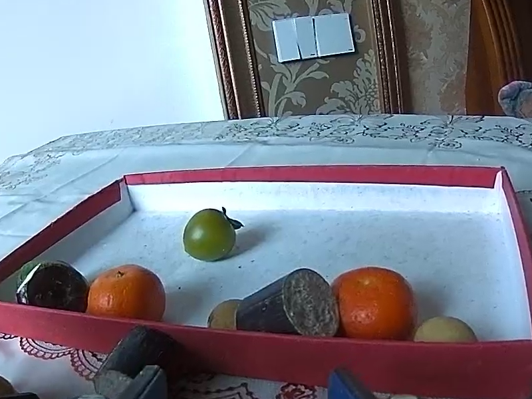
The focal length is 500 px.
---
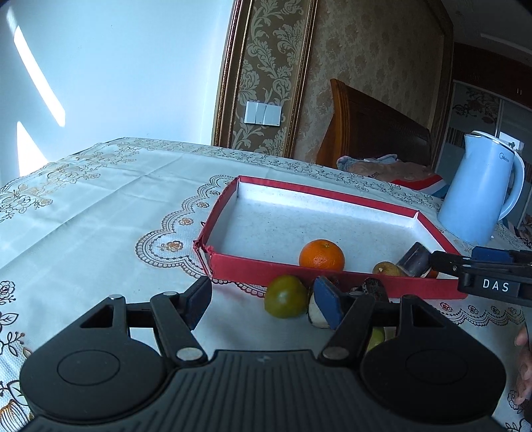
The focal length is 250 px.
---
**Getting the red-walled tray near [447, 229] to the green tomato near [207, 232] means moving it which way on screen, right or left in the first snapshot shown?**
left

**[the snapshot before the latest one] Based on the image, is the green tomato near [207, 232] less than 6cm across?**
yes

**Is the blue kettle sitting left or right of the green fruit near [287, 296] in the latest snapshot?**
right

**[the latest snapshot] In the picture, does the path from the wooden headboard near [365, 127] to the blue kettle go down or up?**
down

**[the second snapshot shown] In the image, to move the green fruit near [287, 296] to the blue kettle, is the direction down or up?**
up

